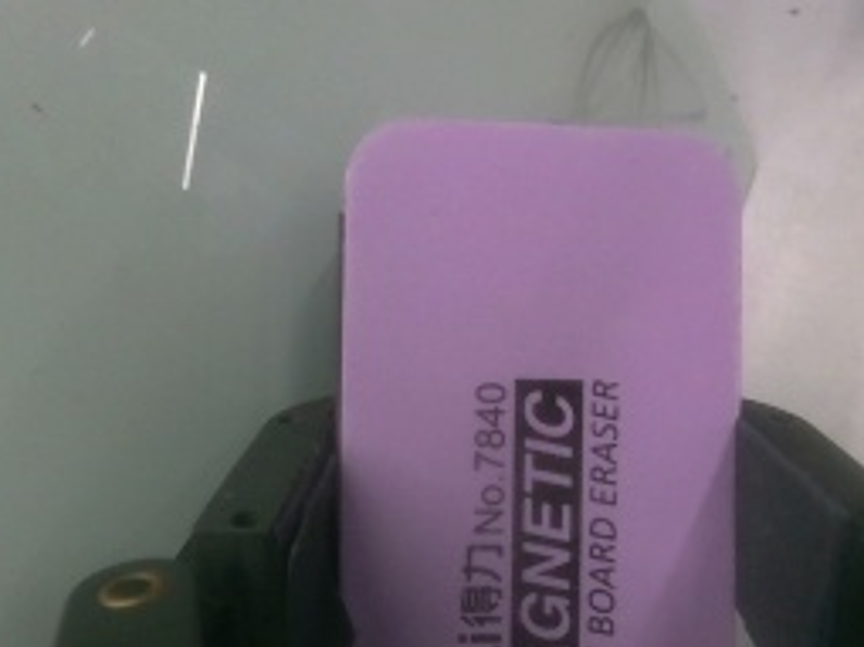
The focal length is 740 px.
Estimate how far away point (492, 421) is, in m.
0.08
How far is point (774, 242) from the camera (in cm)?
19.9
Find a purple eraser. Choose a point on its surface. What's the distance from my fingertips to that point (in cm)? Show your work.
Where the fingertips would meet: pixel (520, 455), depth ≈ 11.4 cm
Purple eraser: pixel (543, 279), depth ≈ 8.5 cm
Forward = object depth - fingertip depth = 8.5 - 11.4 = -2.9 cm
Right of the fingertips ≈ 0.0 cm
Down from the fingertips ≈ -2.2 cm
Distance = √(forward² + right² + down²) = √((-2.9)² + 0.0² + (-2.2)²) = 3.6 cm
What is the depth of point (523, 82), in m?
0.14
